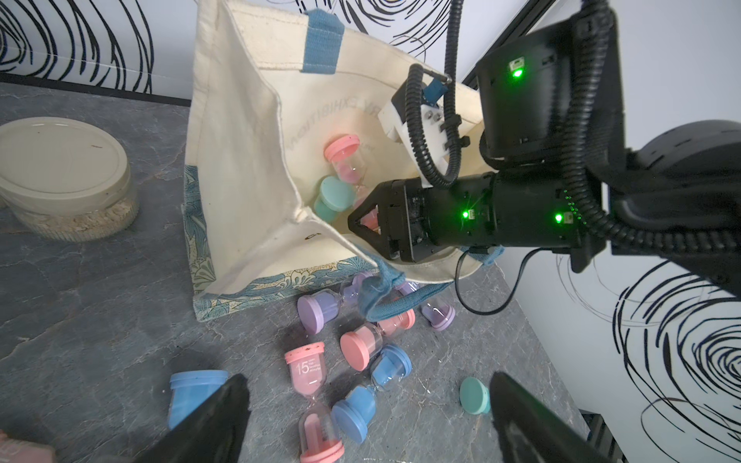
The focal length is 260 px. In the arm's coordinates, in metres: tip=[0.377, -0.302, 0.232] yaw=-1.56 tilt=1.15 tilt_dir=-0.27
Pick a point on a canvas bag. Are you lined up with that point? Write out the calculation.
Canvas bag: pixel (240, 160)
Where the gripper would land if it went straight down: (248, 406)
Error right in the picture ≈ -0.067 m
Error up in the picture ≈ 0.118 m
Picture right, in the arm's axes = (cos(yaw), sin(yaw)) = (cos(-1.56), sin(-1.56)) = (0.011, -1.000)
Picture up, in the arm's axes = (-sin(yaw), cos(yaw)) = (1.000, 0.011)
Move = error right × picture right + error up × picture up = -0.067 × (0.011, -1.000) + 0.118 × (1.000, 0.011) = (0.117, 0.068) m
New position = tip + move = (0.377, -0.302) + (0.117, 0.068) = (0.494, -0.234) m
Distance to move = √(0.117² + 0.068²) = 0.135 m
Lined up (within 0.02 m)? 0.135 ≥ 0.02, so no
